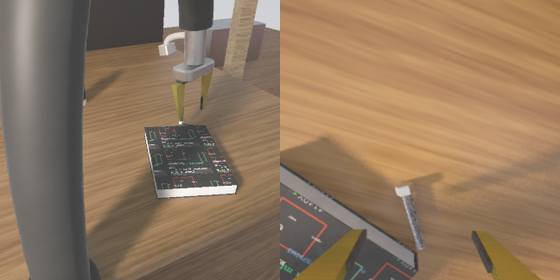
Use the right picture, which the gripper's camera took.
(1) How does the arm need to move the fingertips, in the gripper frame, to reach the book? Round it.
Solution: Left by 9 cm, down by 1 cm, forward by 1 cm.
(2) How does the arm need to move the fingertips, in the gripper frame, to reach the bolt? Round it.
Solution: Left by 1 cm, up by 2 cm, forward by 2 cm.
